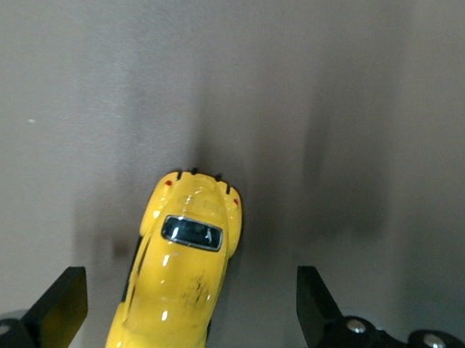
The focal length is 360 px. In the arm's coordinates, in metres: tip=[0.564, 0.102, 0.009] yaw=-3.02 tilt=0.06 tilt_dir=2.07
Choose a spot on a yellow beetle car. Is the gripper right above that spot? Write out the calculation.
Yellow beetle car: pixel (179, 277)
Going straight down, the gripper lands at: (192, 273)
Error right in the image ≈ -0.005 m
Error up in the image ≈ 0.012 m
Image right, in the arm's axes = (cos(yaw), sin(yaw)) = (cos(-3.02), sin(-3.02)) = (-0.993, -0.121)
Image up, in the arm's axes = (-sin(yaw), cos(yaw)) = (0.121, -0.993)
Move = error right · image right + error up · image up = -0.005 · (-0.993, -0.121) + 0.012 · (0.121, -0.993) = (0.006, -0.011) m
New position = tip + move = (0.564, 0.102) + (0.006, -0.011) = (0.570, 0.091) m
Length of the move = √(0.006² + (-0.011)²) = 0.013 m
Lined up (within 0.02 m)? 0.013 < 0.02, so yes
